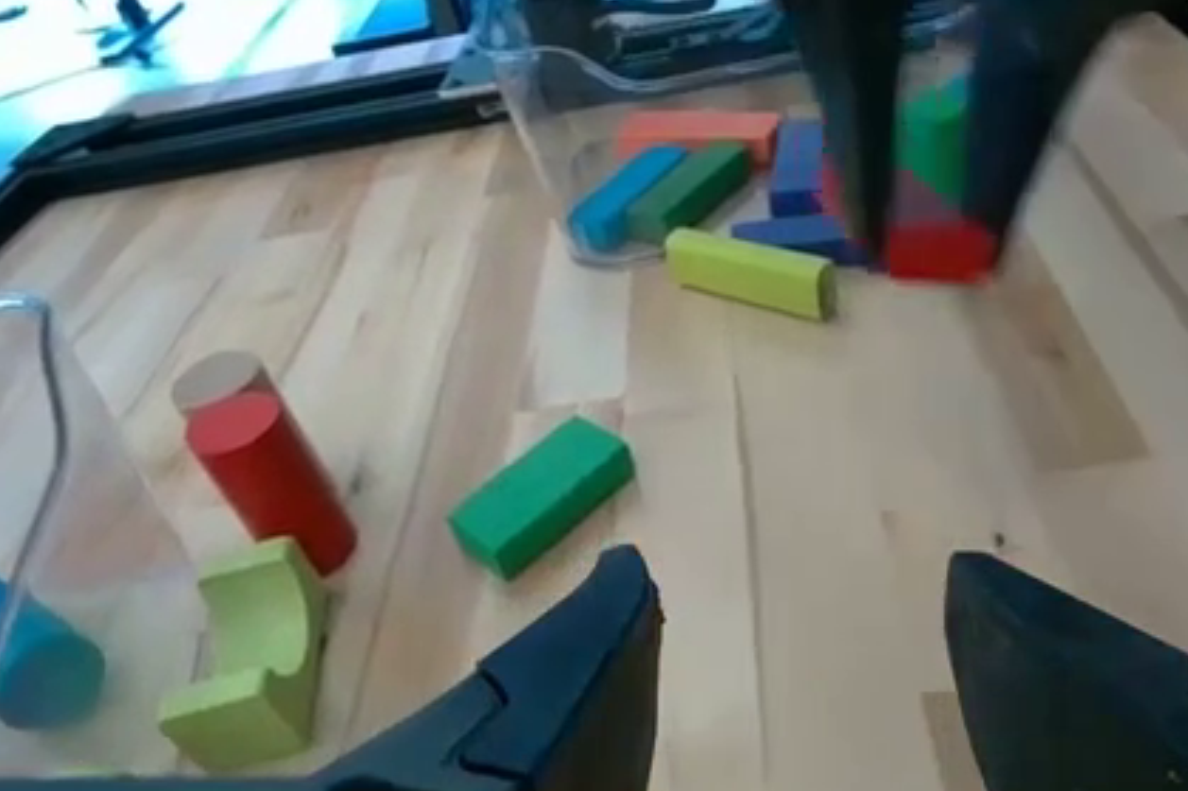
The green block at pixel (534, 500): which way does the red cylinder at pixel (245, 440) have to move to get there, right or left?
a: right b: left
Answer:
a
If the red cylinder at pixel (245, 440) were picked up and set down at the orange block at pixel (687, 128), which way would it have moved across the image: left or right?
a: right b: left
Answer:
a
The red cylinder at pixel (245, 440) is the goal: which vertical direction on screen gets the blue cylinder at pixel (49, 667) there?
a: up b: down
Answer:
a
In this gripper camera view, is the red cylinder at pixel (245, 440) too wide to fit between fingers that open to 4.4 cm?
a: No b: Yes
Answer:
a
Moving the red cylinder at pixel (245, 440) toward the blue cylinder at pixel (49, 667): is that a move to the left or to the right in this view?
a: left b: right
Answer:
a
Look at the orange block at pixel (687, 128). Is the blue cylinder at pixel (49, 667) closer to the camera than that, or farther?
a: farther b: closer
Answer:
b
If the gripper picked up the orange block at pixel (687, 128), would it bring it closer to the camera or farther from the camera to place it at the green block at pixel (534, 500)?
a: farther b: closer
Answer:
b
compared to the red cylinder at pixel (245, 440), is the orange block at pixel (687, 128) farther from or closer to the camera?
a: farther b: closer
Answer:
a
